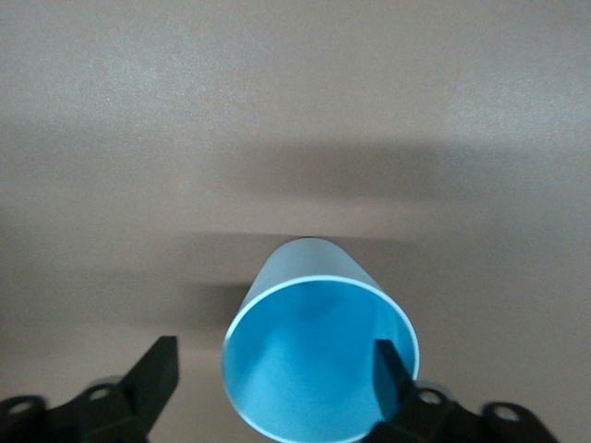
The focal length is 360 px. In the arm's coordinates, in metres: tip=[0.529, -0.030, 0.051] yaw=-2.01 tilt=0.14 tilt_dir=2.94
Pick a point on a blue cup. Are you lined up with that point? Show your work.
Blue cup: at (302, 383)
Going straight down, the gripper lands at: (278, 306)
Gap right in the picture ≈ 0.012 m
Gap up in the picture ≈ -0.022 m
Picture right, in the arm's axes = (cos(yaw), sin(yaw)) = (cos(-2.01), sin(-2.01)) = (-0.425, -0.905)
Picture up, in the arm's axes = (-sin(yaw), cos(yaw)) = (0.905, -0.425)
Move = gap right · picture right + gap up · picture up = 0.012 · (-0.425, -0.905) + (-0.022) · (0.905, -0.425) = (-0.025, -0.002) m
New position = tip + move = (0.529, -0.030) + (-0.025, -0.002) = (0.504, -0.032) m
Length of the move = √((-0.025)² + (-0.002)²) = 0.025 m
Lined up (within 0.02 m)? 0.025 ≥ 0.02, so no
